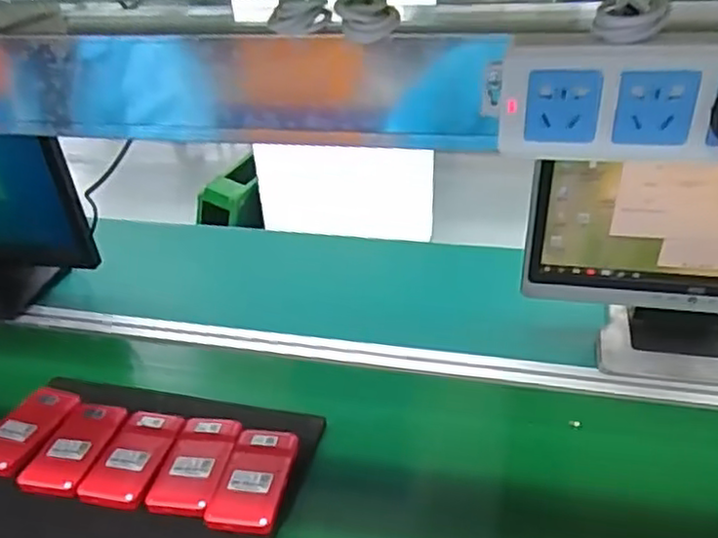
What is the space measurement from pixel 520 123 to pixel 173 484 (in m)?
0.467

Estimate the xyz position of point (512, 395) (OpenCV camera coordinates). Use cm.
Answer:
(23.3, 19.7, 100.3)

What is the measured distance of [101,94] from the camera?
1.133 meters

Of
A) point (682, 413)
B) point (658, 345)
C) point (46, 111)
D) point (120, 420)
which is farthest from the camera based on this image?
point (46, 111)

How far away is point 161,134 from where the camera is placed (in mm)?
1121

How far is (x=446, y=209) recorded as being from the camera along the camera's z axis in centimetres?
251.2

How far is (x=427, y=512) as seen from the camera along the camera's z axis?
7.989 ft

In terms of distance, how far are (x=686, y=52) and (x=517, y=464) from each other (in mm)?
796

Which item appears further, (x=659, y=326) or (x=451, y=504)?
(x=451, y=504)

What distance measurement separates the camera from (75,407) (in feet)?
2.376

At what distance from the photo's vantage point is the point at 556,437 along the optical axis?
99.1 centimetres

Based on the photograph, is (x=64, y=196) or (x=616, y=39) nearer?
(x=616, y=39)

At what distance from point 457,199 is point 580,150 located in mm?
2138

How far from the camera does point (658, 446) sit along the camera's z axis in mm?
952

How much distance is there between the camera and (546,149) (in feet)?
1.161

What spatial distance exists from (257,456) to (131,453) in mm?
130

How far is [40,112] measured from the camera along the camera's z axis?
127.9cm

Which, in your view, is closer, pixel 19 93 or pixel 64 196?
pixel 64 196

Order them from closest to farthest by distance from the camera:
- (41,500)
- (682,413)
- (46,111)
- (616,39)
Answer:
(616,39), (41,500), (682,413), (46,111)

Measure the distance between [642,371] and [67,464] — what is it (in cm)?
63.2

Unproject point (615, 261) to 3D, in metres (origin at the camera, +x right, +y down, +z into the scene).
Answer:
(0.290, -0.003, 0.771)

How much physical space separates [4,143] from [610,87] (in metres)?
0.797

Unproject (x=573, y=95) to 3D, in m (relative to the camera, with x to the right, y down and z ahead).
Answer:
(0.103, -0.081, 0.340)
